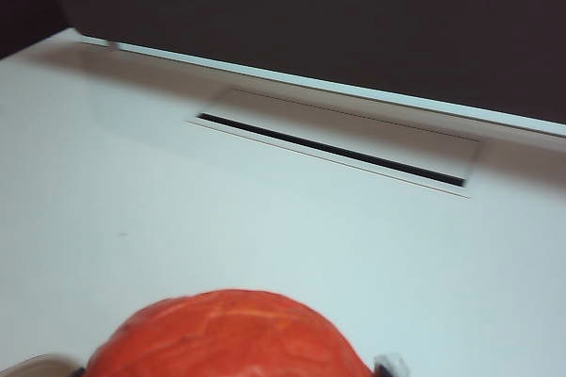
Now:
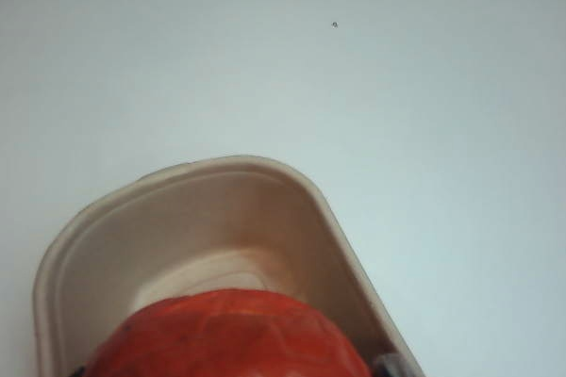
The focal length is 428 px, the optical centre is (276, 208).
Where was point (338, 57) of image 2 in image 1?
[125, 255]
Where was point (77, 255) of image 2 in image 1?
out of view
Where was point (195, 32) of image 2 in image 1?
[23, 260]
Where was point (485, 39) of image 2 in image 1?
[219, 221]
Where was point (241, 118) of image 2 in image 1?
[56, 317]
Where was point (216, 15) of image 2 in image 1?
[39, 243]
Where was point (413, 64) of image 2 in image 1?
[174, 249]
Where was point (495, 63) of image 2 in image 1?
[225, 236]
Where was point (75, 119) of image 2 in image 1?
out of view
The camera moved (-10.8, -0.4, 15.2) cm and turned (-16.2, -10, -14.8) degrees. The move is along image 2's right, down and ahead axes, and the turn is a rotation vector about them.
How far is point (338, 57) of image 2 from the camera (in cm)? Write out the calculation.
Match in image 1: (125, 255)
Lens distortion: small
With the camera's turn undone = (125, 255) rotated by (16.2, 10, 14.8) degrees = (211, 105)
Disparity in x = 211 - 338 = -127 px
Pixels from centre = 211 - 276 = -65 px
Depth = (focal length * move right - pixels from centre * move ahead) / disparity = (428 * (-10.8) - (-65) * 15.2) / (-127) = (-4622.4 - (-988)) / (-127) = -3634.4 / (-127) = 28.6 cm
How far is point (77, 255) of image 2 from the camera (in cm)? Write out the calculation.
Match in image 1: out of view, so can't triangulate
Estimated depth ~ 17.3 cm
